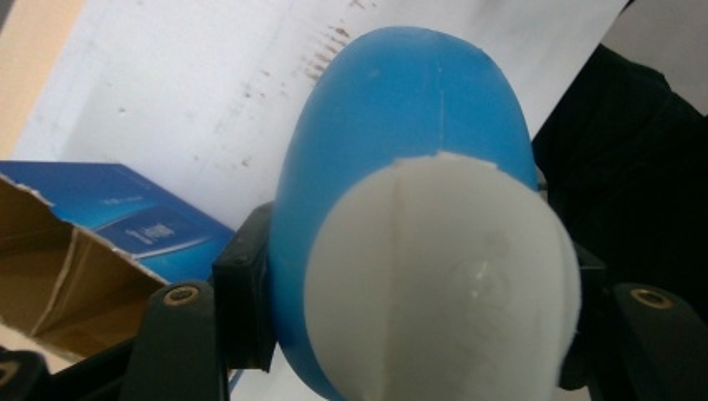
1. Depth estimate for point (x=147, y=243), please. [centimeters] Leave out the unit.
29.7
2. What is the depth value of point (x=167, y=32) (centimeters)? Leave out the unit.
40.6
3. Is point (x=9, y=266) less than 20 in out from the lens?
Yes.
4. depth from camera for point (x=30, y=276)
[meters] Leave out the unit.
0.330
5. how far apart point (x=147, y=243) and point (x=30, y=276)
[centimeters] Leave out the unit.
13.5
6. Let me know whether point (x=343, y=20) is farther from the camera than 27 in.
No.
